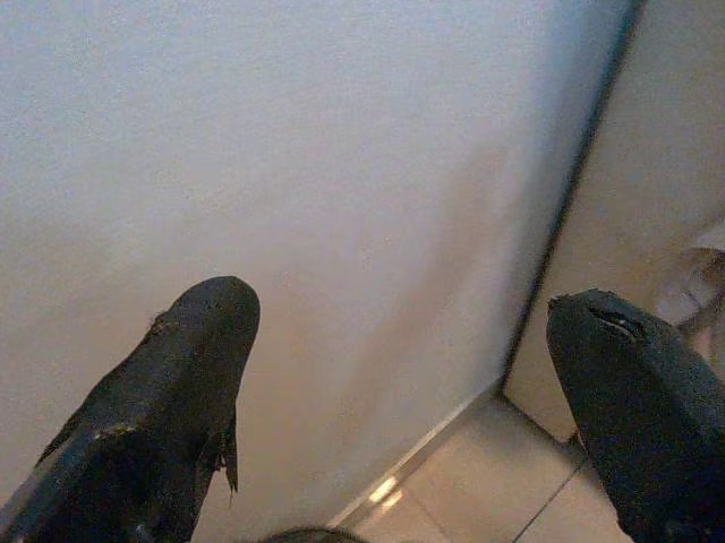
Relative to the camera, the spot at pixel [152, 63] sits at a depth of 172 mm.
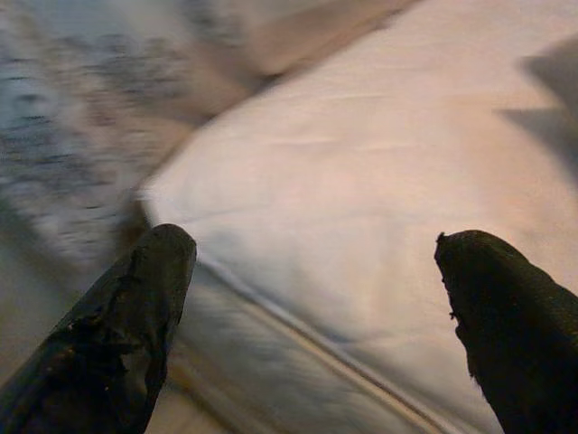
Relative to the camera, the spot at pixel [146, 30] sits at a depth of 364 mm.
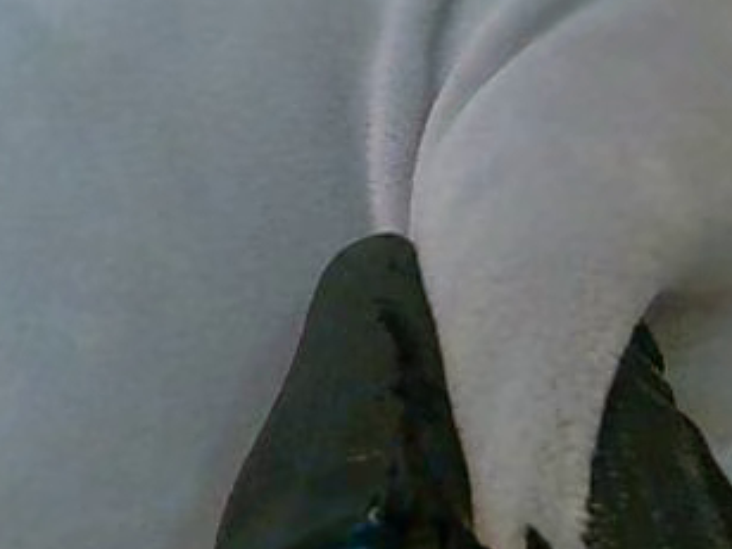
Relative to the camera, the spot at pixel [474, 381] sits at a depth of 68 mm.
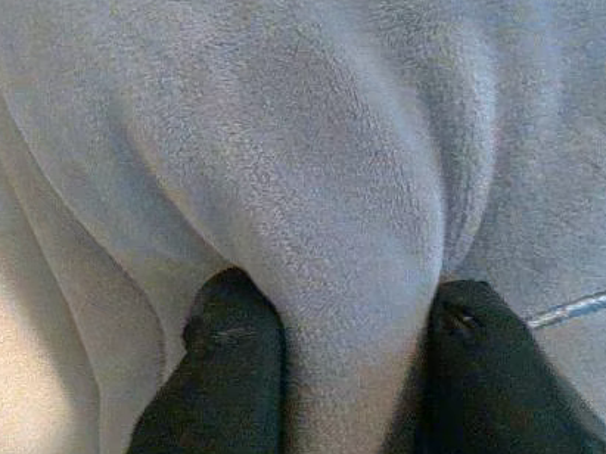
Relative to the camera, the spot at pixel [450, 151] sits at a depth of 89 mm.
